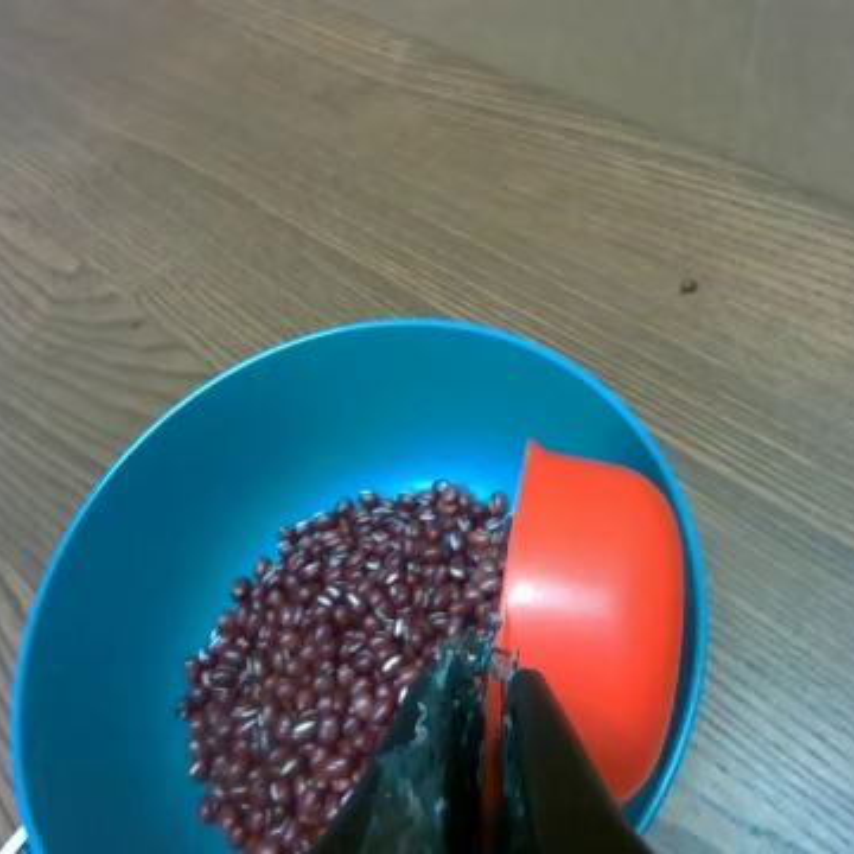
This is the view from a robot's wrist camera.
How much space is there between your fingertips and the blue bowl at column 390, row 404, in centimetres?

My estimate: 16.1 centimetres.

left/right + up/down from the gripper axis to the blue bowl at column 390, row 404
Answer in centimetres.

Move the gripper 3.7 centimetres to the left and 2.6 centimetres down.

